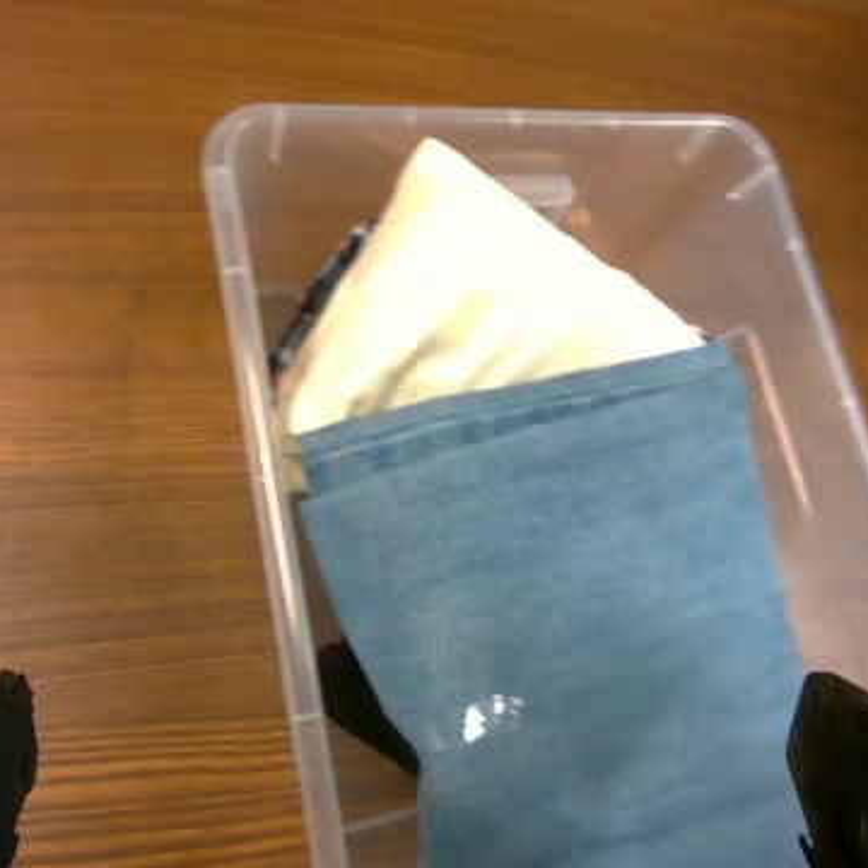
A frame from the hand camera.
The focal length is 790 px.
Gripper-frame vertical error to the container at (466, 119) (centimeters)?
4.6 centimetres up

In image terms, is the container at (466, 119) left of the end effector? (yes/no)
no

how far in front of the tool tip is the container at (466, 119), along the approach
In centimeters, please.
roughly 29.6 centimetres

